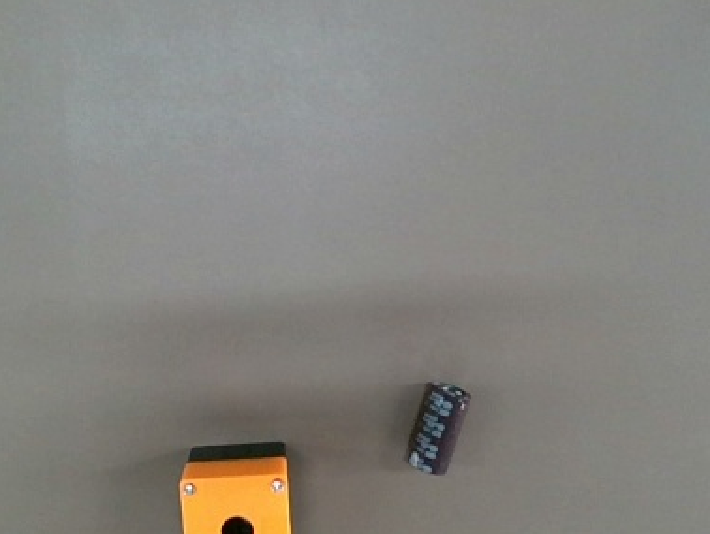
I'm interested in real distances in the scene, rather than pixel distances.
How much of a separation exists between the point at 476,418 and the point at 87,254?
0.310m

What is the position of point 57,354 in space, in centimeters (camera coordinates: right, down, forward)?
(-21.6, 6.3, 50.8)

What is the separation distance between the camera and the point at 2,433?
510mm

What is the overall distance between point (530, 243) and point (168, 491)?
32.5 cm

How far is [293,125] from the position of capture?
509 millimetres

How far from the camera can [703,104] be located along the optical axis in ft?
1.780

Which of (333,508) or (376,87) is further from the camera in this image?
(333,508)

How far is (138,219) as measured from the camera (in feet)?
1.652

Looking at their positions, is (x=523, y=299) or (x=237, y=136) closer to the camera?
(x=237, y=136)

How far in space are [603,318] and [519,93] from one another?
17.7 cm

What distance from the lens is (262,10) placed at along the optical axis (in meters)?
0.497

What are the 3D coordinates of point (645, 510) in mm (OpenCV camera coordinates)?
(226, 190, 577)

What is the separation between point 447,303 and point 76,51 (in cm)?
31.4

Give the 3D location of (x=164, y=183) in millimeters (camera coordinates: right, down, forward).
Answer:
(-134, -58, 503)

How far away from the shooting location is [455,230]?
0.532 m

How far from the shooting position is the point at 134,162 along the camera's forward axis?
1.636 ft

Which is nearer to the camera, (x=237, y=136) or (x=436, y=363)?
(x=237, y=136)

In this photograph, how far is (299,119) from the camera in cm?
50.9

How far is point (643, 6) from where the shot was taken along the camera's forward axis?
529mm

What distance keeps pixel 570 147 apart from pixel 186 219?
27.7 cm

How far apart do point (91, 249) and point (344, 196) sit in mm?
183
